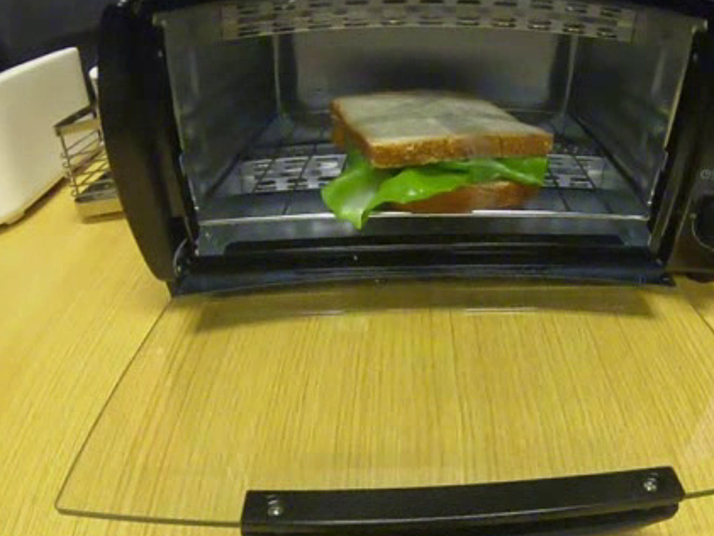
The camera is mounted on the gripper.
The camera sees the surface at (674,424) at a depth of 7.8 inches.
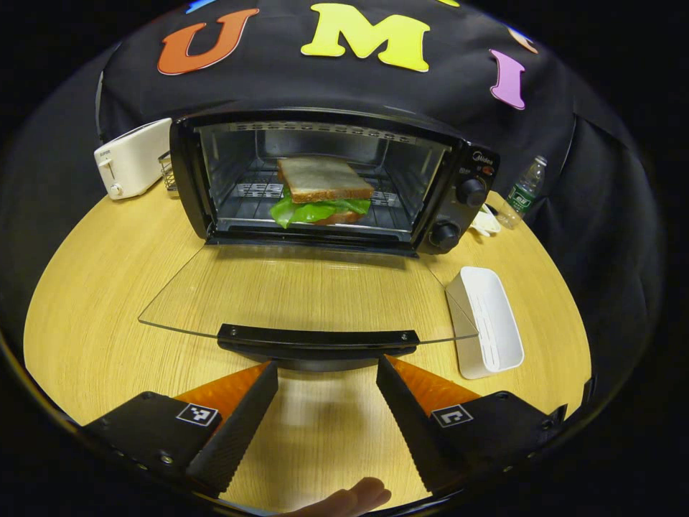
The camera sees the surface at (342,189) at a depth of 10.2 inches.
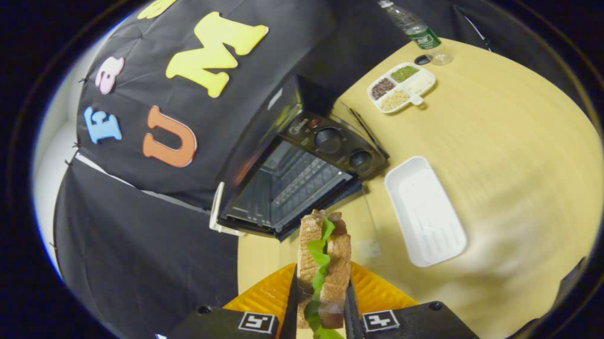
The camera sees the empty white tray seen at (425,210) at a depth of 8.8 inches.
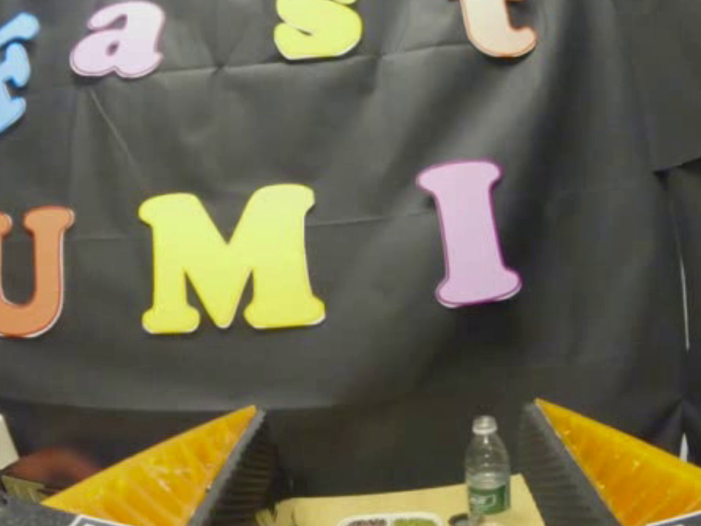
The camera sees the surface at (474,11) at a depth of 39.5 inches.
